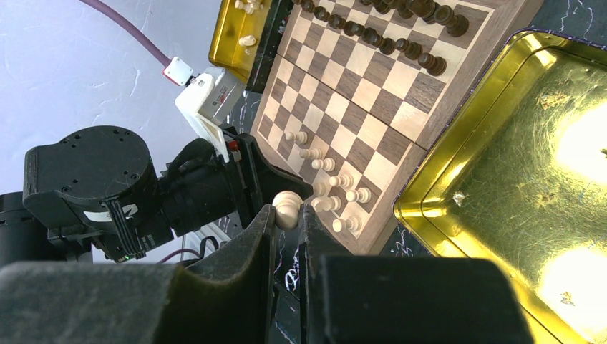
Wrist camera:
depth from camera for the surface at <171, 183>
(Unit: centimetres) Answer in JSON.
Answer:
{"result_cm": 25.6}
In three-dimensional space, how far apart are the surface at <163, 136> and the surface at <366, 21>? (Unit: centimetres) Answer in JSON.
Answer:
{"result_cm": 54.8}
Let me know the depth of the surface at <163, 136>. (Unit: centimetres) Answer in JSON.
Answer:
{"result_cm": 71.1}
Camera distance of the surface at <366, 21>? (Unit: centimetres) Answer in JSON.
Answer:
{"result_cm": 33.5}
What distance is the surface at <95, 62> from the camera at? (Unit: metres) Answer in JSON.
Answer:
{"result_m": 0.592}
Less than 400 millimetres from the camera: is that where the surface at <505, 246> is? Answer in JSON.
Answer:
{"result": true}
